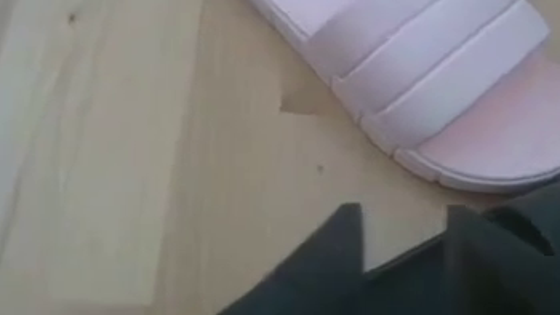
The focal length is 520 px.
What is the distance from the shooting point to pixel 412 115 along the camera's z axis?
0.727 feet

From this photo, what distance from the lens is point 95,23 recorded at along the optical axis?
0.923 ft

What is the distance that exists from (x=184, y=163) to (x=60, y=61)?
8.3 cm

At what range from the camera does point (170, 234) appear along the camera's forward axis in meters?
0.242

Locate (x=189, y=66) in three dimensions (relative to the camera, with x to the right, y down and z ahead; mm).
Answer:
(-44, -46, 271)

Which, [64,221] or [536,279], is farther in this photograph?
[64,221]

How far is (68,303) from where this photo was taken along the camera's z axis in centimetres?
23.3

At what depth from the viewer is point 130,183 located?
25.1cm

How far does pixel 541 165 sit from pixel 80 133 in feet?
0.694

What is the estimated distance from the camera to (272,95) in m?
0.265

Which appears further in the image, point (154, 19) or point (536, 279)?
point (154, 19)

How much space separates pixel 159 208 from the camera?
0.808 ft

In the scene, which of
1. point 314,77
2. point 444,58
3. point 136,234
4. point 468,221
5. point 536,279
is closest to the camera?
point 536,279

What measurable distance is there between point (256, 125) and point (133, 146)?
5.7cm

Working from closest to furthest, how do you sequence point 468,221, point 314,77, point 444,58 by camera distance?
point 468,221
point 444,58
point 314,77

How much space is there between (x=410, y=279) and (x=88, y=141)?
6.28 inches

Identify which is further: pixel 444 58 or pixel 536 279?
pixel 444 58

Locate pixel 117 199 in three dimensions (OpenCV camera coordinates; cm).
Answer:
(-7.1, 1.8, 24.8)

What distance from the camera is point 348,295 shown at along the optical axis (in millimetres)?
73

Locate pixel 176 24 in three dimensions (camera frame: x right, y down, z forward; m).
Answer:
(-0.052, -0.069, 0.280)

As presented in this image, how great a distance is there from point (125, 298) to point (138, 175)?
0.179 feet

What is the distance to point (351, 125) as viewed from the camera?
0.259m

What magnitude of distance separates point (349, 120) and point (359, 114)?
0.013 meters
